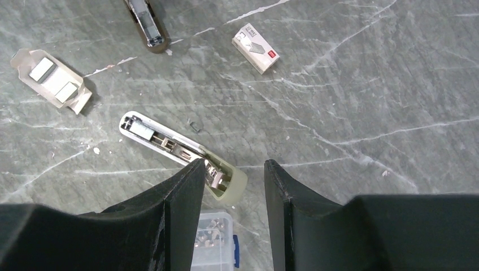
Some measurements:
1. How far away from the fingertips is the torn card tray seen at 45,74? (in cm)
26.2 centimeters
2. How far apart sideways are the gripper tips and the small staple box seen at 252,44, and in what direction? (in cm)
1.5 centimeters to the right
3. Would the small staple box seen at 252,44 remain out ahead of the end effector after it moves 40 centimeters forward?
no
